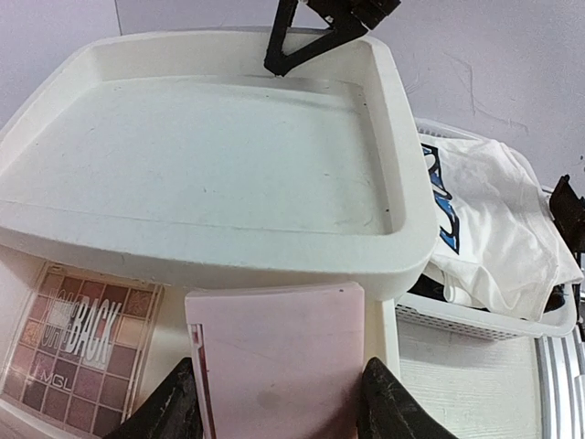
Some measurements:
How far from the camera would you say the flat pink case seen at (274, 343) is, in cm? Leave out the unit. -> 7.8
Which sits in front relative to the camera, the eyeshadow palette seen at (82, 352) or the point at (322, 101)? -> eyeshadow palette seen at (82, 352)
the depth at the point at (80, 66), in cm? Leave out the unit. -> 21.5
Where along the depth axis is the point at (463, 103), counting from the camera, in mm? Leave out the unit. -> 434
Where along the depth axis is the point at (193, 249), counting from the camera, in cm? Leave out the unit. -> 10.4
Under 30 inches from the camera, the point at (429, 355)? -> Yes.
